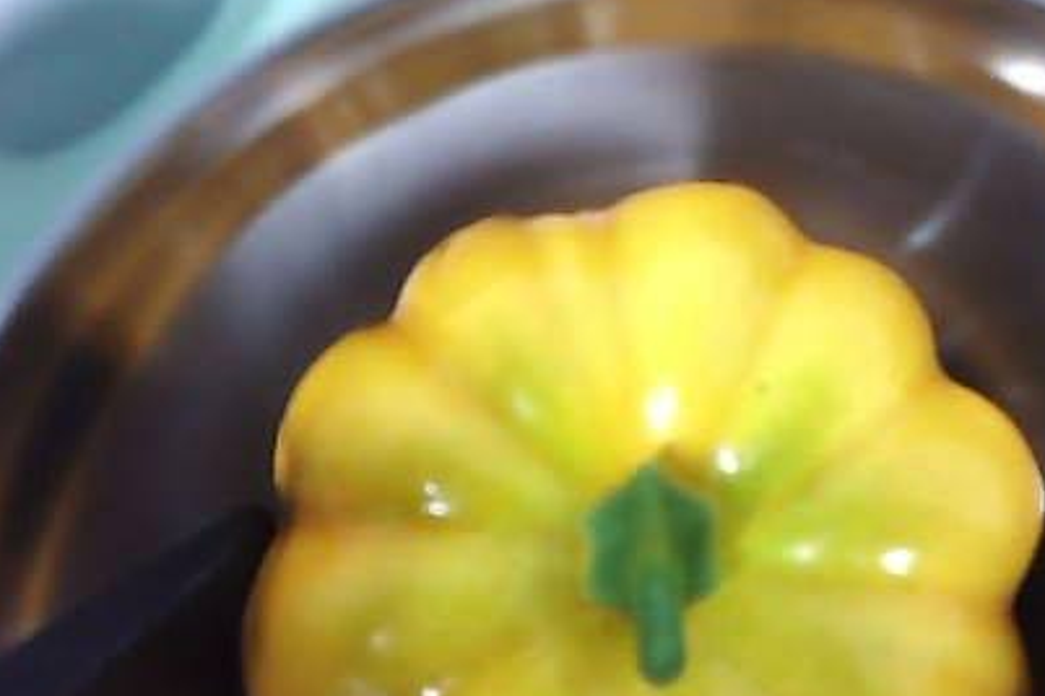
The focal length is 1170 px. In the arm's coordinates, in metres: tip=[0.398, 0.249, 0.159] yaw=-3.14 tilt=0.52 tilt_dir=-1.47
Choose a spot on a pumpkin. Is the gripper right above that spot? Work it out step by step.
Pumpkin: pixel (656, 536)
Where the gripper would land: (646, 539)
Error right in the picture: about 0.002 m
Error up in the picture: about 0.004 m
Picture right, in the arm's axes = (cos(yaw), sin(yaw)) = (cos(-3.14), sin(-3.14)) = (-1.000, -0.002)
Picture up, in the arm's axes = (-sin(yaw), cos(yaw)) = (0.002, -1.000)
Move = error right * picture right + error up * picture up = 0.002 * (-1.000, -0.002) + 0.004 * (0.002, -1.000) = (-0.002, -0.004) m
Target = tip + move = (0.398, 0.249) + (-0.002, -0.004) = (0.396, 0.245) m
Distance to move = sqrt((-0.002)^2 + (-0.004)^2) = 0.004 m
Lined up (within 0.02 m)? 0.004 < 0.02, so yes
